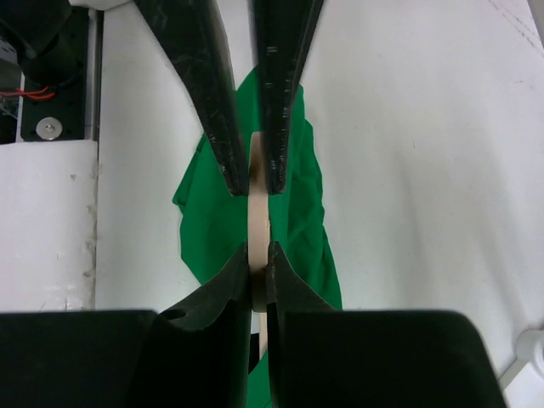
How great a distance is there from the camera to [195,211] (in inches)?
15.47

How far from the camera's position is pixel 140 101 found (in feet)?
1.447

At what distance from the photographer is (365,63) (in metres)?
0.500

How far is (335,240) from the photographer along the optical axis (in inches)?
16.86

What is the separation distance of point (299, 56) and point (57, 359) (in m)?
0.076

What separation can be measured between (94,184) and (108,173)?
21mm

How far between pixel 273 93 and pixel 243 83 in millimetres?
389

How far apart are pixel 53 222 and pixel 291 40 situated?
41.2 centimetres

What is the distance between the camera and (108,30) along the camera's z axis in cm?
46.0

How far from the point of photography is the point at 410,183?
18.15 inches

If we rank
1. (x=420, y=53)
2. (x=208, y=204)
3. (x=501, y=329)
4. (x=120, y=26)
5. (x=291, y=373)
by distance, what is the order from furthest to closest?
(x=420, y=53) → (x=120, y=26) → (x=501, y=329) → (x=208, y=204) → (x=291, y=373)

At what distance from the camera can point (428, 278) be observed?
43.1cm

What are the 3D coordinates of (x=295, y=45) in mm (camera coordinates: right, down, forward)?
(5, -37, 78)

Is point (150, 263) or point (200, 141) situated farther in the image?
point (200, 141)

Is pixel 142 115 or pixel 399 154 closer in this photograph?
pixel 142 115

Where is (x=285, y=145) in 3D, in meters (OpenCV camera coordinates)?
(0.004, -0.019, 0.104)

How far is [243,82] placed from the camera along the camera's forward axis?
45.5 cm

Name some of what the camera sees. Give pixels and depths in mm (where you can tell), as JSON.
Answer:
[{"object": "t-shirt", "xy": [209, 212], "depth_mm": 394}, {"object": "hanger", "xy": [257, 216]}]
